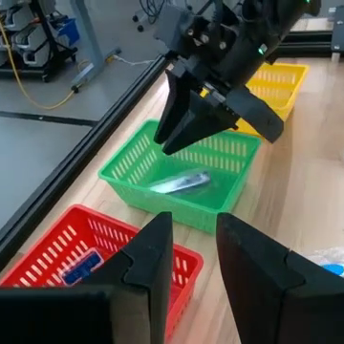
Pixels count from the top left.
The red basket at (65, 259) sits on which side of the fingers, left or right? left
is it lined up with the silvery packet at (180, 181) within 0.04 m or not no
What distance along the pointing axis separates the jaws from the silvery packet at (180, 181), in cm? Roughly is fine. 25 cm
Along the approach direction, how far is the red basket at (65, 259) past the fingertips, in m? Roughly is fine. 0.17 m
